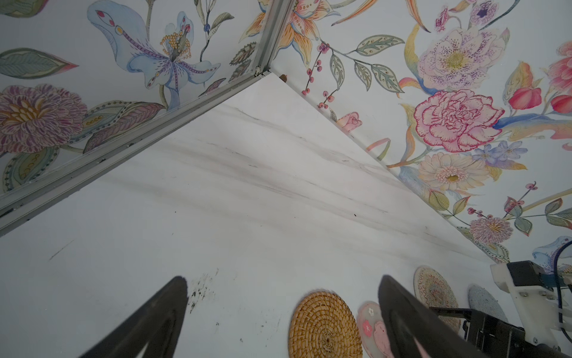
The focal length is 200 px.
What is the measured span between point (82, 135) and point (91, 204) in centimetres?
11.1

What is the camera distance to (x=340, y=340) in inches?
10.22

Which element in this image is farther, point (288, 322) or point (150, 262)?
point (288, 322)

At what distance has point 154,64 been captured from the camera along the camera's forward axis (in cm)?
29.9

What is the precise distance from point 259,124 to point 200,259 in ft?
0.820

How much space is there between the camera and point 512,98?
0.378m

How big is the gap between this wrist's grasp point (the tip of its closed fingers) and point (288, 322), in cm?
19.6

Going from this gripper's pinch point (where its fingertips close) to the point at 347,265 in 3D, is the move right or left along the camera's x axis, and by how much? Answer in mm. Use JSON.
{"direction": "right", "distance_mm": 104}

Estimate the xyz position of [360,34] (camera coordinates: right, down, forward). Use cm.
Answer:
(16.5, -27.9, 42.9)

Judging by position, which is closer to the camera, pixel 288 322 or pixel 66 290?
pixel 66 290

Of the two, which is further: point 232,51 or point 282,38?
point 282,38

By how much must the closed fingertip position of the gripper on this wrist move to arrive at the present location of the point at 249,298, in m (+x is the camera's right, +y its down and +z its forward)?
(-0.040, 0.090, 0.149)

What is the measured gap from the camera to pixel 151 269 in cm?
21.7

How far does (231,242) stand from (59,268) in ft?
0.530

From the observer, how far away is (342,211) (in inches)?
14.83

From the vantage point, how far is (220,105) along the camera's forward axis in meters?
0.378

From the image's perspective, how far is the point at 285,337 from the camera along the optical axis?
23.9 cm

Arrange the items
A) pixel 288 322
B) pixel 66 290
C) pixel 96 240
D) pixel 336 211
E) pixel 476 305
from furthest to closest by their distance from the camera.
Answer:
pixel 476 305, pixel 336 211, pixel 288 322, pixel 96 240, pixel 66 290

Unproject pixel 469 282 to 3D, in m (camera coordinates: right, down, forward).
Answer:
(0.399, 0.217, 0.428)

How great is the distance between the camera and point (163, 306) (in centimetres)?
7.7

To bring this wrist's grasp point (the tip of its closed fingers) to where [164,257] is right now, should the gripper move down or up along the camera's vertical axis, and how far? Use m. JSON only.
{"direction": "down", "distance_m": 0.037}

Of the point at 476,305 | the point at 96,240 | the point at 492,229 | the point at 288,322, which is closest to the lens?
the point at 96,240

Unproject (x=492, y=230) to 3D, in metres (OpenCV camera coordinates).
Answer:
(0.551, 0.139, 0.527)

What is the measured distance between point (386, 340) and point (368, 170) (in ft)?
0.997

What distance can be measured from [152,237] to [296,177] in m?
0.231

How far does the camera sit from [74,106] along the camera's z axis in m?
0.242

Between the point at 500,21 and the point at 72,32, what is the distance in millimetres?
596
